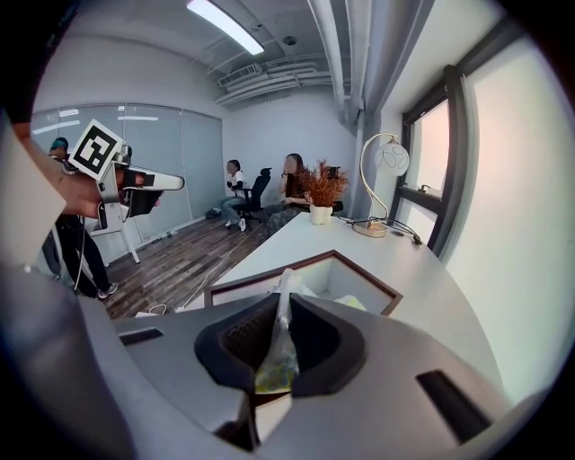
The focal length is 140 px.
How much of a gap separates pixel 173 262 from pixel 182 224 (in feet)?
4.338

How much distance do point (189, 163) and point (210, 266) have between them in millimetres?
2223

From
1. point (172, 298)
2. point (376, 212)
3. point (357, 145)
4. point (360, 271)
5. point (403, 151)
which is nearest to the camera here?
point (360, 271)

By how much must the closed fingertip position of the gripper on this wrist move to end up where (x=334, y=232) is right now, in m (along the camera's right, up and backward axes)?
(0.187, 0.041, -0.410)

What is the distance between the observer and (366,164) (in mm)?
1899

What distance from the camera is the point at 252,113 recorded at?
8.051 feet

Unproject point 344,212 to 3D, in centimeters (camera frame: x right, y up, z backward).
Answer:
(110.0, 33.1, -256.0)

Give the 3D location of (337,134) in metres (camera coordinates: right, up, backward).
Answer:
(0.905, 1.768, -2.157)

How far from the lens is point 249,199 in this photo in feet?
7.598

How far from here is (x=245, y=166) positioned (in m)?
2.972

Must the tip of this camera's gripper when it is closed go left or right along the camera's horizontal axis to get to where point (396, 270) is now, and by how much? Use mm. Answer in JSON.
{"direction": "right", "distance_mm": 290}

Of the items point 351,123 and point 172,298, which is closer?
point 172,298

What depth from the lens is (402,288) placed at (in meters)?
0.238

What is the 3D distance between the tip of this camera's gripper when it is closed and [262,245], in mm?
322

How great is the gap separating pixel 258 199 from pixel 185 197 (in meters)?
1.556

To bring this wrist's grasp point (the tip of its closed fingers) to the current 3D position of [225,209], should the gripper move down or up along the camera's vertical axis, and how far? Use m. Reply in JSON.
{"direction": "up", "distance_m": 0.382}

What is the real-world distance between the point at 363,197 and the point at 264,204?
2186mm

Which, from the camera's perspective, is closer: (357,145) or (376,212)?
(376,212)

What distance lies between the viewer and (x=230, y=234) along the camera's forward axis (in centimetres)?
217.5

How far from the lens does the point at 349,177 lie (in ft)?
7.853

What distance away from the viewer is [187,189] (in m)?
2.353

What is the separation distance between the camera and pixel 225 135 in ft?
9.148

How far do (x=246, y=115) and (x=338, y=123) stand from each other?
2030 mm

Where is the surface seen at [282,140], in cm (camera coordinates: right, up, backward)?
(-12.5, 182.4, -251.1)

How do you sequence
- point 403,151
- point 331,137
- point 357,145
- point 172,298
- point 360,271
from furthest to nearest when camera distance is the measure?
1. point 331,137
2. point 357,145
3. point 172,298
4. point 403,151
5. point 360,271

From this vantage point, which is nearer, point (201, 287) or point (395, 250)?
point (395, 250)

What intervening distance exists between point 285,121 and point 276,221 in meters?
2.266
